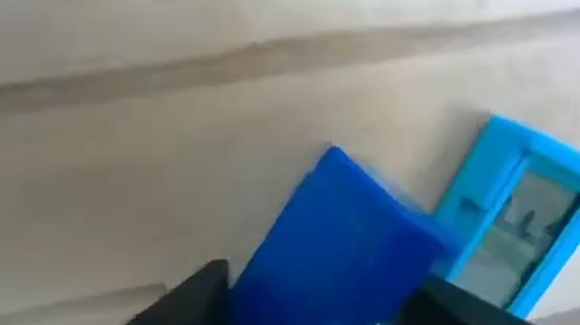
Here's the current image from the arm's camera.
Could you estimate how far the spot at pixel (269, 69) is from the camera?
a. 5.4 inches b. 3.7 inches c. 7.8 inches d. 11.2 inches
b.

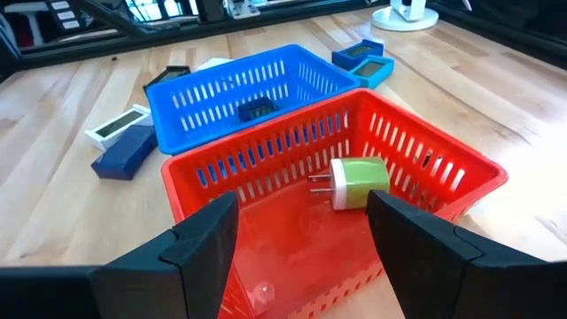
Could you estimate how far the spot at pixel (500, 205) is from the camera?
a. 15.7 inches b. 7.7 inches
b.

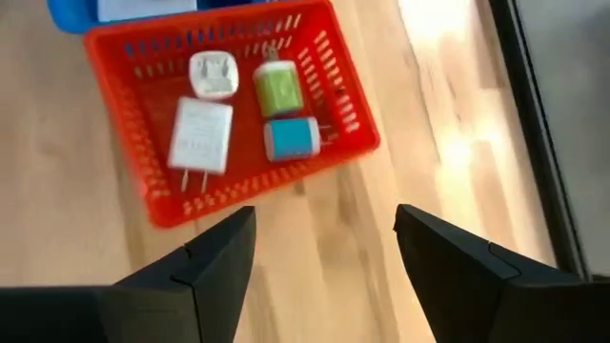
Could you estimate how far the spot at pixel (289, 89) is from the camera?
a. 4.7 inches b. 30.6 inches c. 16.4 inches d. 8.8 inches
d.

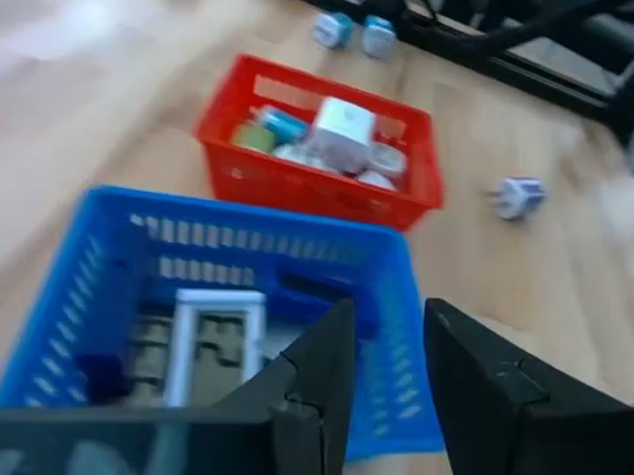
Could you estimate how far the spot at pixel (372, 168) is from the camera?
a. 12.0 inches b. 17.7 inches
a.

